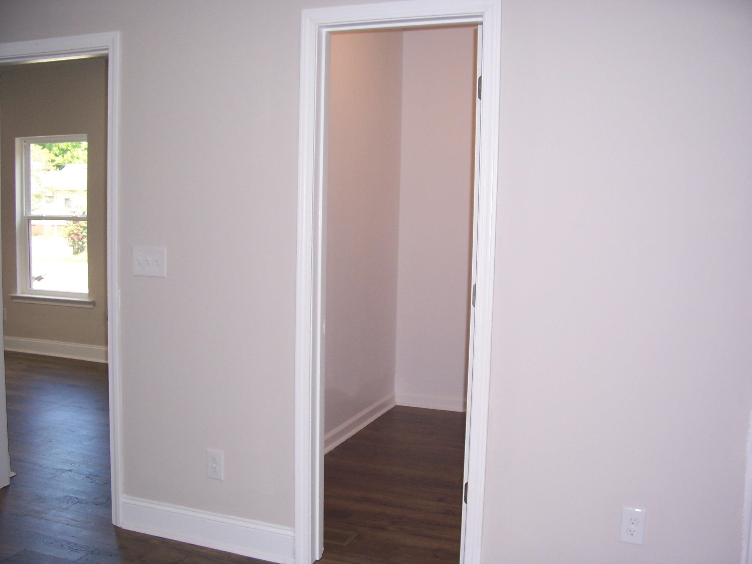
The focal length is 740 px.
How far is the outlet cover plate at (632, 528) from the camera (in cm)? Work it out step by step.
Endpoints: (634, 508), (631, 543)
Physical size ≈ 11.5 cm
Apparent size = √((634 - 631)² + (543 - 508)²) = 35 px
Distance = focal length · physical size / apparent size = 740 · 11.5 / 35 = 243.1 cm
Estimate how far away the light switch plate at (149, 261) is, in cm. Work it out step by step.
Endpoints: (132, 261), (166, 261)
Physical size ≈ 13.9 cm
Apparent size = 166 - 132 = 34 px
Distance = focal length · physical size / apparent size = 740 · 13.9 / 34 = 302.5 cm
